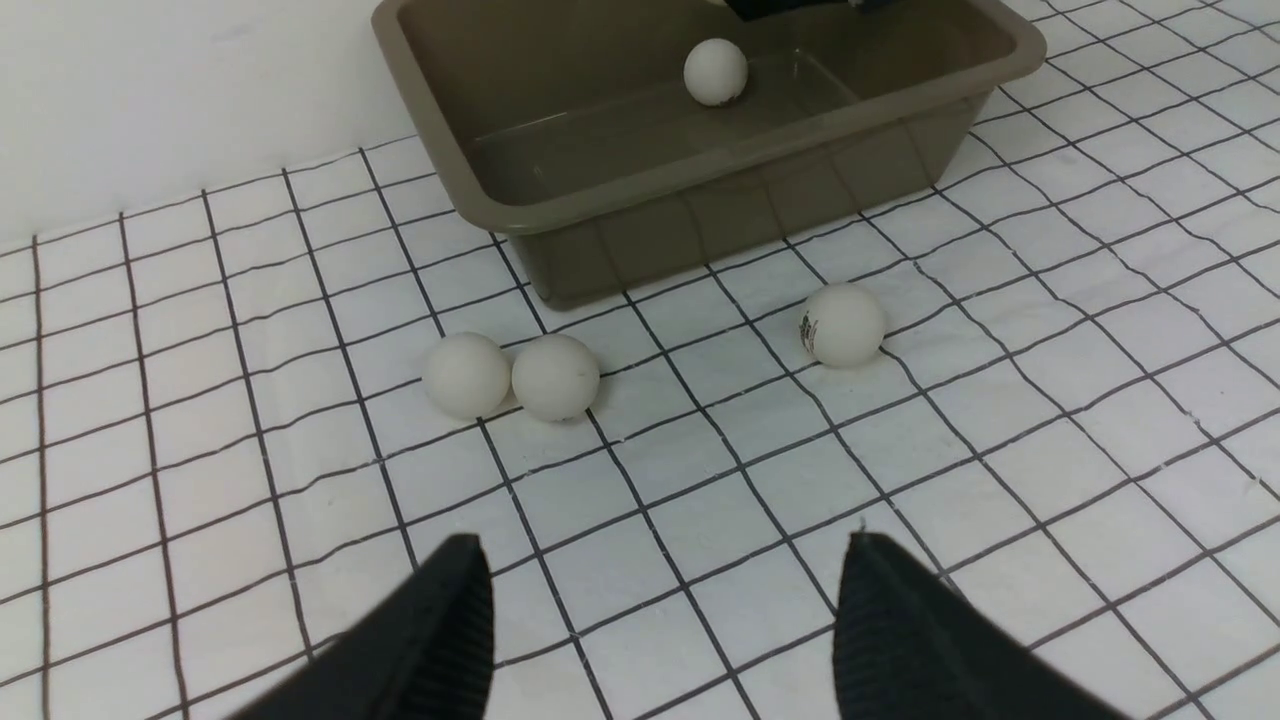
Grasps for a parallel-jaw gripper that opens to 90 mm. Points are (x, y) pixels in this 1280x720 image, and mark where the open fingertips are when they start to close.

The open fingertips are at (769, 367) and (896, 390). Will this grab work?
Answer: No

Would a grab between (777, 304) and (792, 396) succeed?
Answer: No

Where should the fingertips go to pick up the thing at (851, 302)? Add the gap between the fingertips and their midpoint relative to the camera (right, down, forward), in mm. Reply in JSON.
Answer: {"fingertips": [[777, 334], [900, 355]], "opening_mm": 60, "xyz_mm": [95, -13, 443]}

